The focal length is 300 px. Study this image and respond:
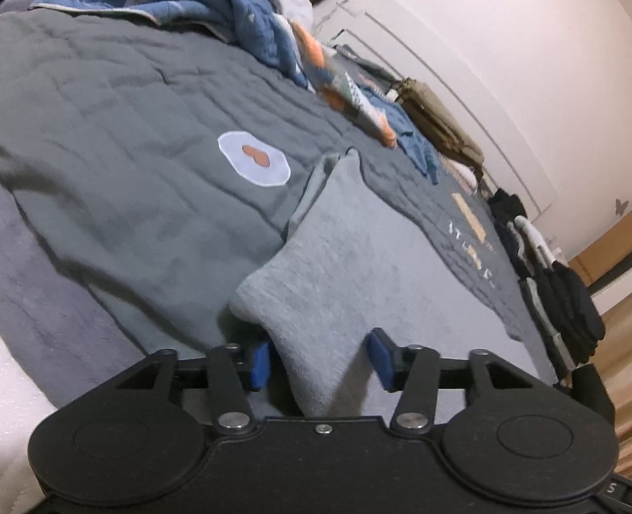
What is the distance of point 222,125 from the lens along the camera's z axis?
0.232m

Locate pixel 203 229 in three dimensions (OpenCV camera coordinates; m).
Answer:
(-0.063, -0.016, 0.161)

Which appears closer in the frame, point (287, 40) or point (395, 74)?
point (287, 40)

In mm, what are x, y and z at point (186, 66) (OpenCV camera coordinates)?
(-132, -192, 241)

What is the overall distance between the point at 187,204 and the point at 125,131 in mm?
70

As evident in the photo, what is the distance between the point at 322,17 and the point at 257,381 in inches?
82.56

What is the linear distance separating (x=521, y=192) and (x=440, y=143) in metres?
0.803

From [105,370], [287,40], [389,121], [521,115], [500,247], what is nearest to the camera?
[105,370]

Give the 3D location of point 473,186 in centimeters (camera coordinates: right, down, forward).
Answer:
(85.1, -38.1, 145.5)

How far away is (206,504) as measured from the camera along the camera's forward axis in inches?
1.41

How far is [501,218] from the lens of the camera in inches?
57.54

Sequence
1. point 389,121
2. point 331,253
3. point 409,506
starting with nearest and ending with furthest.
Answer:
point 409,506 < point 331,253 < point 389,121

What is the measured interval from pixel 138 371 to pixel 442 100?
6.240 feet

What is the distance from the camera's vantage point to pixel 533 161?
152.4 centimetres

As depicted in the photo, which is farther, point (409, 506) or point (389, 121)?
point (389, 121)

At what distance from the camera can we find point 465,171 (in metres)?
1.440

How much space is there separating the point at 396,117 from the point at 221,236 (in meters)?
0.762

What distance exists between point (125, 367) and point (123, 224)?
0.068 m

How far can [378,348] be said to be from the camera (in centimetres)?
12.9

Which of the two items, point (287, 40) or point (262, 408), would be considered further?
point (287, 40)

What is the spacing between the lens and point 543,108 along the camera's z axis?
4.401 ft

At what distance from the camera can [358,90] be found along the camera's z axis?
48.1 centimetres

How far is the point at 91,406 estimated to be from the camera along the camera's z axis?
0.174ft
